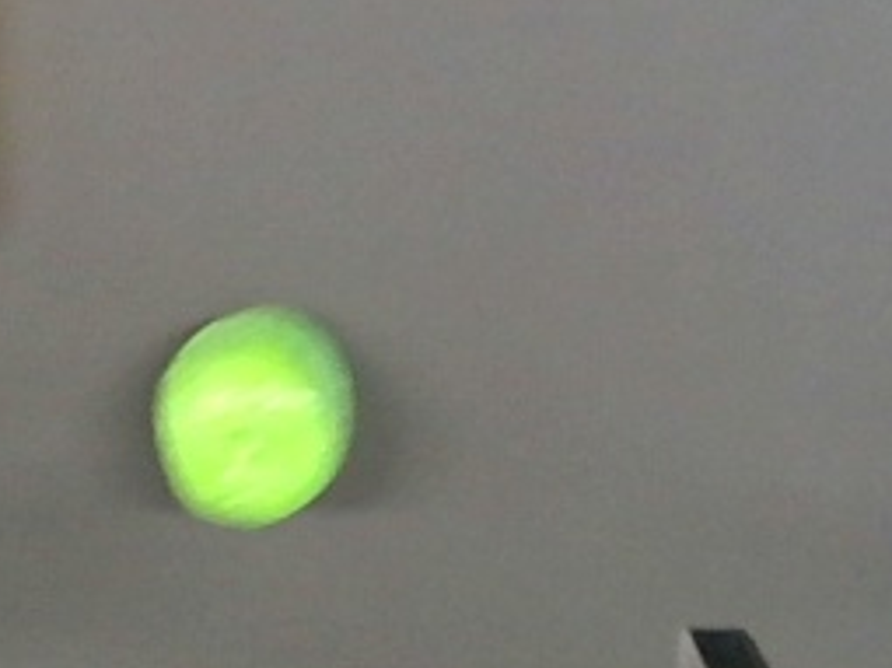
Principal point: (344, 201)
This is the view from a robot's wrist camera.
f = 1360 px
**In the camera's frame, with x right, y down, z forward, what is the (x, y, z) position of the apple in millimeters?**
-31, 77, 482

